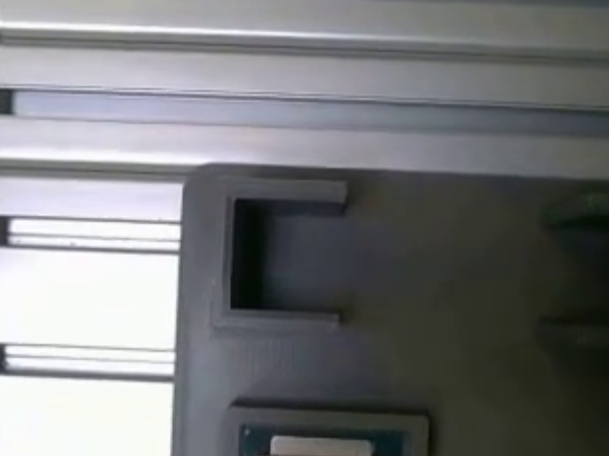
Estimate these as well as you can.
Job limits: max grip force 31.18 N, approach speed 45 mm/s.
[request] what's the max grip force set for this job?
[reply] 31.18 N
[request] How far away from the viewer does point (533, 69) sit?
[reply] 9.7 inches.
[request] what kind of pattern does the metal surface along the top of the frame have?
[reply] long parallel grooves
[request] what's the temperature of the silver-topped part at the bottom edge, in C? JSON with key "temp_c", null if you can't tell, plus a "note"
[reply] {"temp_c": null, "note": "can't tell temperature from a photo"}
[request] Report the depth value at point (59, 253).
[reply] 9.6 inches.
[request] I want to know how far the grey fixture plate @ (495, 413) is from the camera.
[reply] 9.1 inches.
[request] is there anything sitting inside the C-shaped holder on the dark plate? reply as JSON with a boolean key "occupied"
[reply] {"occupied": false}
